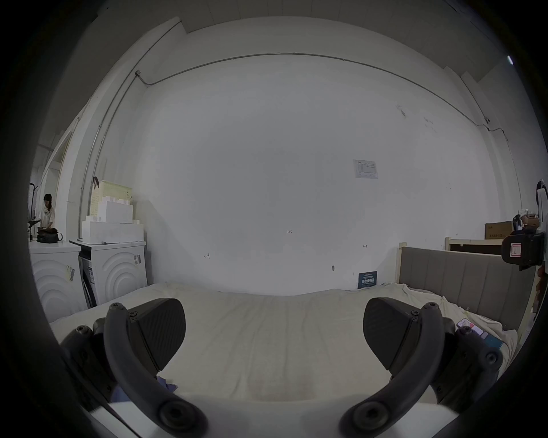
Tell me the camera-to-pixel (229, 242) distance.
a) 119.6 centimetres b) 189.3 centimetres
a
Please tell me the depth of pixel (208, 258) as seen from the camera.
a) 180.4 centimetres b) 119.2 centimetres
b
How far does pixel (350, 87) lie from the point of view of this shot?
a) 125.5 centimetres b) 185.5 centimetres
a
